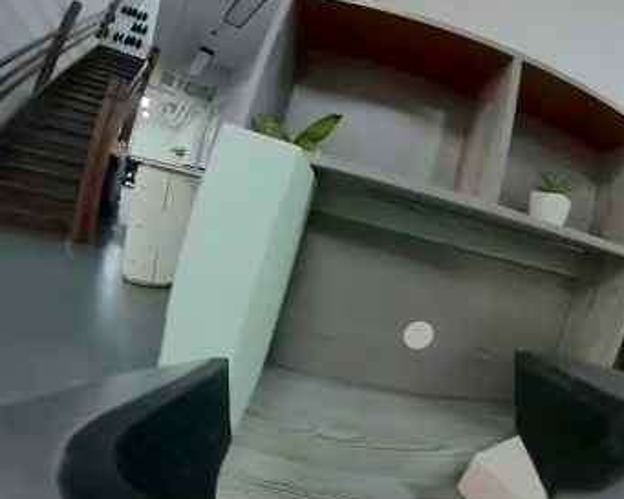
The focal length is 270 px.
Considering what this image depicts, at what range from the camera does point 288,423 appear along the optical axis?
0.343m

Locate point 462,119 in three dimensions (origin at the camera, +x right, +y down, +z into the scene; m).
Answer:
(0.240, -0.215, 0.378)

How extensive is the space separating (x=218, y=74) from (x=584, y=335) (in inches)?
197.71

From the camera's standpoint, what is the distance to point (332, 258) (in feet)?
1.425

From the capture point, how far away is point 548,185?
0.978ft

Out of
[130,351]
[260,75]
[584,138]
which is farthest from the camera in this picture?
[130,351]

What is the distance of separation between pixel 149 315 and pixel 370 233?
1.382m

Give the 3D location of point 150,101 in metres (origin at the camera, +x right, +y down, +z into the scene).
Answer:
(-2.924, -2.498, 4.297)

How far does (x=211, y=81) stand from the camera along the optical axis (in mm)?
4213

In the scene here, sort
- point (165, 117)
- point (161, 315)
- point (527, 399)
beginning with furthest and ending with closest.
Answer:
1. point (165, 117)
2. point (161, 315)
3. point (527, 399)

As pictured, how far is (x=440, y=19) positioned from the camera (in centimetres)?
94.2

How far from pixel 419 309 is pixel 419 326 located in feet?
0.098

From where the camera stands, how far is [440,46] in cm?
28.7

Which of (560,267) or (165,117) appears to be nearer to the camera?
(560,267)

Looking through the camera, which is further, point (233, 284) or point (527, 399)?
point (233, 284)

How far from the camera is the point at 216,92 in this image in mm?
4347

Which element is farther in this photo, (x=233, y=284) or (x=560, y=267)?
(x=560, y=267)

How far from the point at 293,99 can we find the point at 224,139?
0.289 metres

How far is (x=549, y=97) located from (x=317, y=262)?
1.486 ft

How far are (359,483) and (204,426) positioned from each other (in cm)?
27.6

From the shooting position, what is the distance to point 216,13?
2399mm

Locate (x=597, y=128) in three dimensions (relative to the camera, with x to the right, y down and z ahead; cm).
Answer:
(47.2, -20.2, 28.4)

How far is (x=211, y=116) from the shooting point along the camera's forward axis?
4.351 metres
